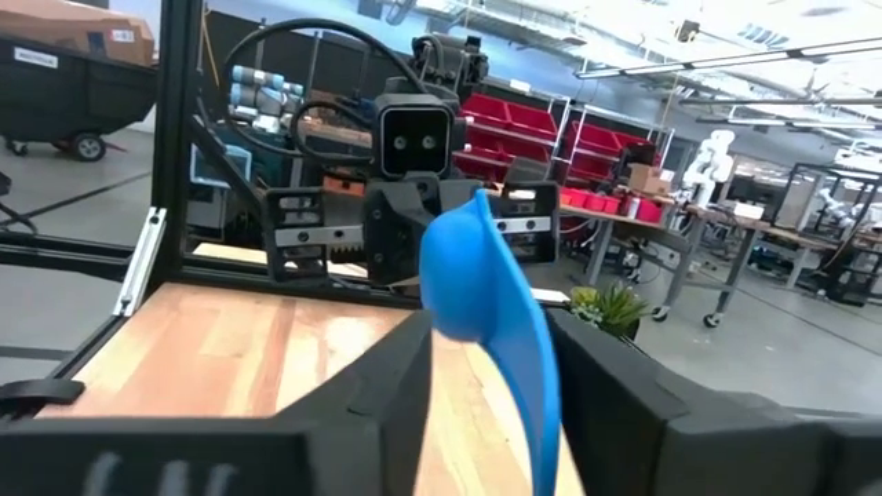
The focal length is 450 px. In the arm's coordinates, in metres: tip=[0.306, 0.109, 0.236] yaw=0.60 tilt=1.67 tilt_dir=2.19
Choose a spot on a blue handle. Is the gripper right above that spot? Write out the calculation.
Blue handle: pixel (478, 301)
Spot straight below the gripper: (487, 325)
Gap right in the picture ≈ -0.003 m
Gap up in the picture ≈ 0.004 m
Picture right, in the arm's axes = (cos(yaw), sin(yaw)) = (cos(0.60), sin(0.60)) = (0.825, 0.565)
Picture up, in the arm's axes = (-sin(yaw), cos(yaw)) = (-0.565, 0.825)
Move = gap right · picture right + gap up · picture up = -0.003 · (0.825, 0.565) + 0.004 · (-0.565, 0.825) = (-0.005, 0.002) m
Goal = tip + move = (0.306, 0.109) + (-0.005, 0.002) = (0.301, 0.111) m
Length of the move = √((-0.005)² + 0.002²) = 0.005 m
Lined up (within 0.02 m)? 0.005 < 0.02, so yes
